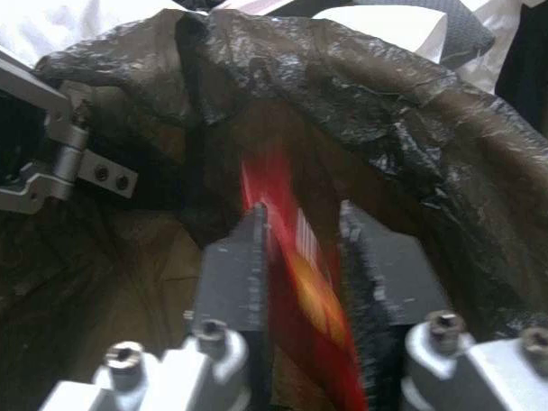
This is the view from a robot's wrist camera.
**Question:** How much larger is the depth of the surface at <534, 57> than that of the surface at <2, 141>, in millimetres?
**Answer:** Looks like 776 millimetres.

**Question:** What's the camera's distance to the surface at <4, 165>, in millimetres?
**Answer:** 147 millimetres.

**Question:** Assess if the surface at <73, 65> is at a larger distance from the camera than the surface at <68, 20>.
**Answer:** nope

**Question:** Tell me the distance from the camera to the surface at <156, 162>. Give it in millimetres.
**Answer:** I'd say 184 millimetres.

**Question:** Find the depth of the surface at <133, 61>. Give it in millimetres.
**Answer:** Close to 150 millimetres.

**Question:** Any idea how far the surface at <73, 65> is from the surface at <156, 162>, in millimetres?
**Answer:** approx 43 millimetres

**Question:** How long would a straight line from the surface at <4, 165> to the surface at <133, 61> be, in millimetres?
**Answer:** It's about 51 millimetres.

